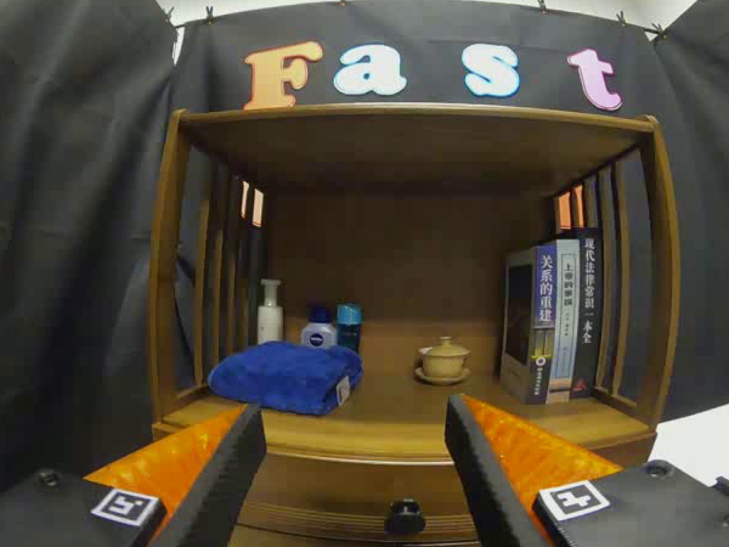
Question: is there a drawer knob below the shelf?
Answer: yes, a dark one

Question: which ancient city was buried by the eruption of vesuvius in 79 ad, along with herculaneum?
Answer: pompeii

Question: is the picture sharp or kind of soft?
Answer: a bit soft, but readable

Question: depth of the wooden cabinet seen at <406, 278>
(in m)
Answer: 0.785

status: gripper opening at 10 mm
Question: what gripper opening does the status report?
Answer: the gripper opening is reported as 10 mm.

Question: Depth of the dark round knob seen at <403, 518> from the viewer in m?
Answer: 0.352

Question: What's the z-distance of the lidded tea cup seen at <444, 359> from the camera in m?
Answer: 0.670

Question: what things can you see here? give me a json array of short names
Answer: ["wooden shelf", "blue towel", "bottles", "lidded tea cup", "books", "colorful letters", "dark curtain", "gripper fingers"]

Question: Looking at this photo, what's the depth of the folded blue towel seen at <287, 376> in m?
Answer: 0.511

